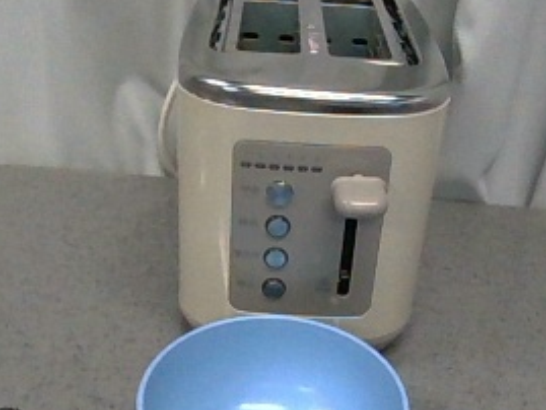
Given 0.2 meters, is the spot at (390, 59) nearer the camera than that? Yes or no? no
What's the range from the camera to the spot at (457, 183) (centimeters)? Close to 71.4 centimeters.
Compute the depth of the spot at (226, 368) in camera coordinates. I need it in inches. Approximately 17.8 inches.
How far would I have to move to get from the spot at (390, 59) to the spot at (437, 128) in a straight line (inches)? It's about 2.1 inches.
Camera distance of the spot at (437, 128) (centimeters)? I'd estimate 45.0 centimeters.
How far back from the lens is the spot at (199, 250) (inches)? It's roughly 18.9 inches from the lens.
